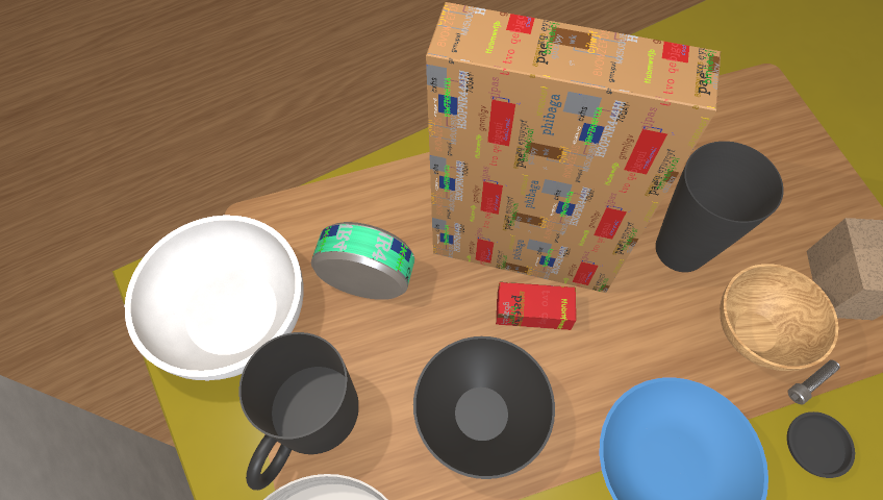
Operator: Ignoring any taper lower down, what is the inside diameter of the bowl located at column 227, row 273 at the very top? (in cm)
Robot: 13.5cm
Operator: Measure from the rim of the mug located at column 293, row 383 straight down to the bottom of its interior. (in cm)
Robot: 8.2cm
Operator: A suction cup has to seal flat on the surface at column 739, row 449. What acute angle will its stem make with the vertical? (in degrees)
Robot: 46 deg
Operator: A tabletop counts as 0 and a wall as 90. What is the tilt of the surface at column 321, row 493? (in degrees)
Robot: 0 deg
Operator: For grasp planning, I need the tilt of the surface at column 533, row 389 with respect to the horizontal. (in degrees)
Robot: 49 deg
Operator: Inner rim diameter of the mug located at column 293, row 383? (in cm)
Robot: 7.5cm
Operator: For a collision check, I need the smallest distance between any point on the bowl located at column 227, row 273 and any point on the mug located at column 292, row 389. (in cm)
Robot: 0.8cm
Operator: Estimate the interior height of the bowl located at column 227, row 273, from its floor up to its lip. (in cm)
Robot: 4.6cm
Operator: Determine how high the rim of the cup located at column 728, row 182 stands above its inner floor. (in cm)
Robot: 11.6cm
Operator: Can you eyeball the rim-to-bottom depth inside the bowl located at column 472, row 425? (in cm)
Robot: 3.5cm
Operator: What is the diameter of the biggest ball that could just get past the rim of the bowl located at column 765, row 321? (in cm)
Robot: 8.7cm
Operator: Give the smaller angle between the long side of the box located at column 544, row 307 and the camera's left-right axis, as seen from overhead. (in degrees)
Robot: 5 deg
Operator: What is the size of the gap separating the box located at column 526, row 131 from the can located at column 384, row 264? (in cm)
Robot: 2.7cm
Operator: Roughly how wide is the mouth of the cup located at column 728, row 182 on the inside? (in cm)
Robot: 7.3cm
